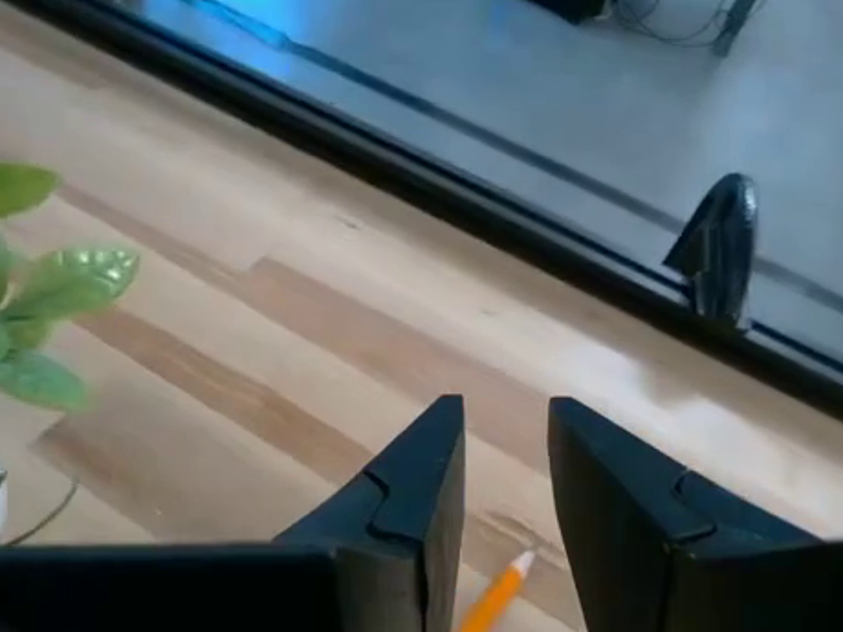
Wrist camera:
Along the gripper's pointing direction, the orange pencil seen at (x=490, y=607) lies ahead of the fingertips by 0.054 m.
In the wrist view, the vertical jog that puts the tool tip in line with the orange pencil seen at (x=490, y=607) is 0.103 m down.
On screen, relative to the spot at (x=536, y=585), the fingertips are higher.
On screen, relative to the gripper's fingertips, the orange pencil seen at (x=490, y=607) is lower.
